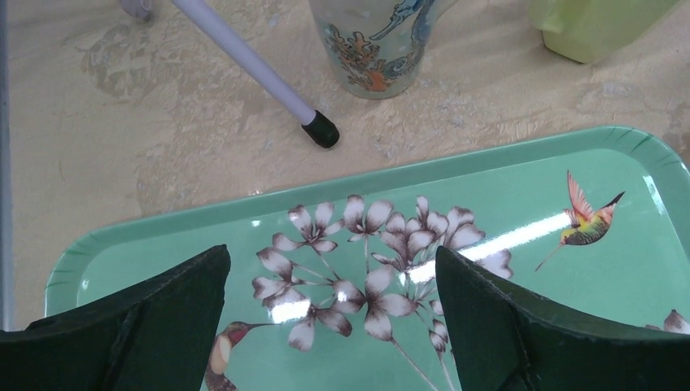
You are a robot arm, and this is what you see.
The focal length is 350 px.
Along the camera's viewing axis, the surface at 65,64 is 31 cm out.
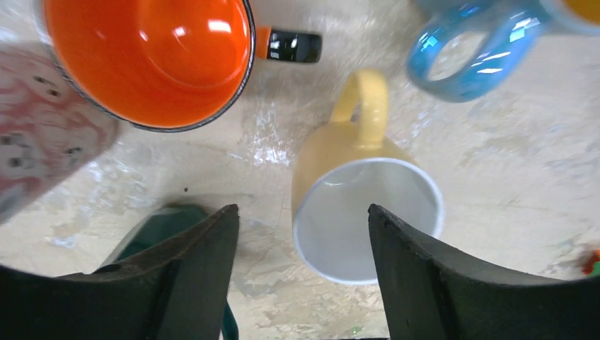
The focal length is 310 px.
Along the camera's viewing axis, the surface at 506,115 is 25 cm out.
